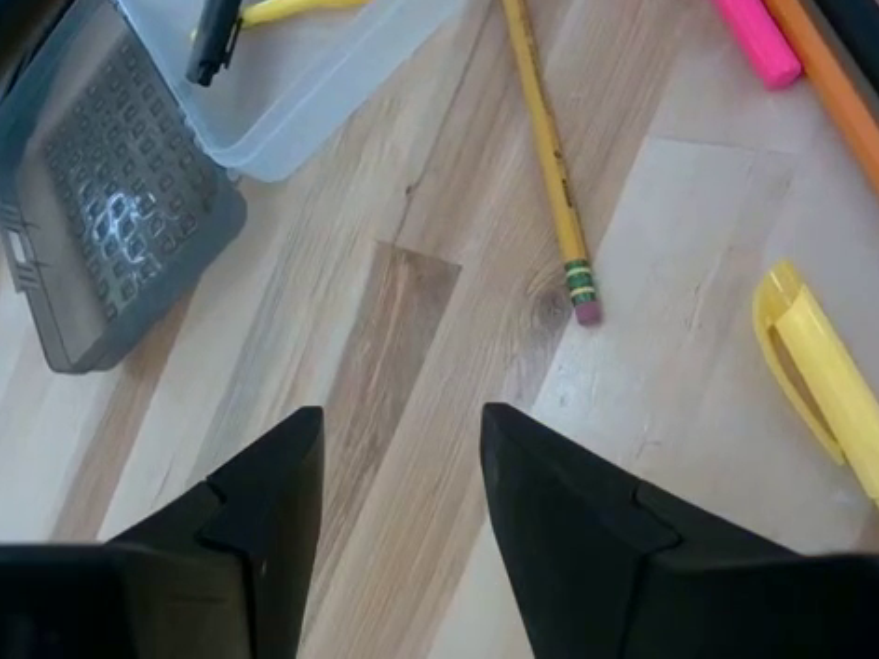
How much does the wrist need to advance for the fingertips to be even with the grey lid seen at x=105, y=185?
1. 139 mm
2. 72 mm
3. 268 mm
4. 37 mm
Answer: 3. 268 mm
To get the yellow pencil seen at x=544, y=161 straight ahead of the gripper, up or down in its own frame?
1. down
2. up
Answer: 2. up
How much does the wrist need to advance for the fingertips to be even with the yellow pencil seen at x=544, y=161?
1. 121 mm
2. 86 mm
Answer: 1. 121 mm
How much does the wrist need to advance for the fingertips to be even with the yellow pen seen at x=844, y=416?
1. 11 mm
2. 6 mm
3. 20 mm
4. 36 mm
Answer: 4. 36 mm
